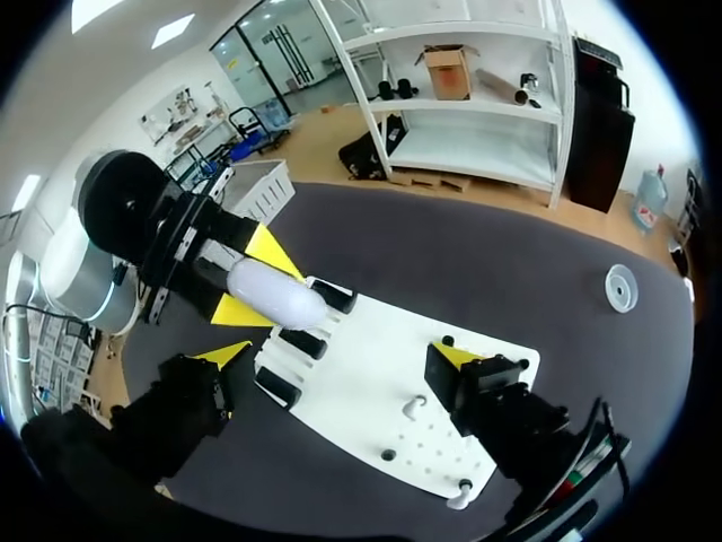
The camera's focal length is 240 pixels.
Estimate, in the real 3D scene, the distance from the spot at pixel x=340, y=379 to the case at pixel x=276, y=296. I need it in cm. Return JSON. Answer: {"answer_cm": 15.9}
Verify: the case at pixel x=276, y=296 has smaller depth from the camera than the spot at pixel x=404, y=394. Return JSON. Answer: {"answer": true}
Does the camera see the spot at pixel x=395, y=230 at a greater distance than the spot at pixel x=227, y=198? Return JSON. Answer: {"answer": false}
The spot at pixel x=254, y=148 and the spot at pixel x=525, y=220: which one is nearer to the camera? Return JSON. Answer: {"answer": "spot at pixel x=525, y=220"}
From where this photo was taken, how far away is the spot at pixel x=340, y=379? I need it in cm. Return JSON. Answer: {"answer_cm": 22.6}
